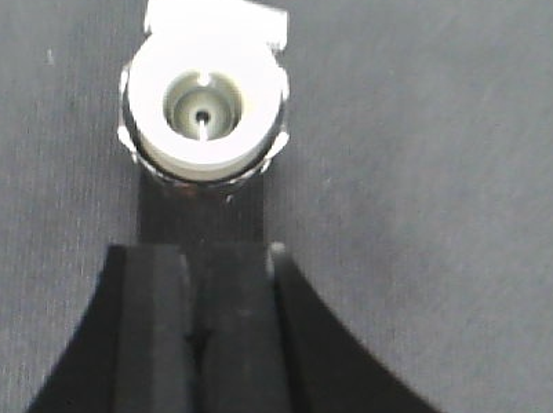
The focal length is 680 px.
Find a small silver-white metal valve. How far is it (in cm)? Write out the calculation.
Location: (204, 84)
Edge pixels: (120, 85), (286, 94)
Apparent span = sqrt((286 - 120)^2 + (94 - 85)^2) = 166 px
Physical span: about 4.8 cm
Depth = focal length * physical span / apparent span = 680 * 4.8 / 166 = 19.7 cm
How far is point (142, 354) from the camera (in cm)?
8.4
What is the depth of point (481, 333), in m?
0.265
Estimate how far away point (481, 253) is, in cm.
27.3
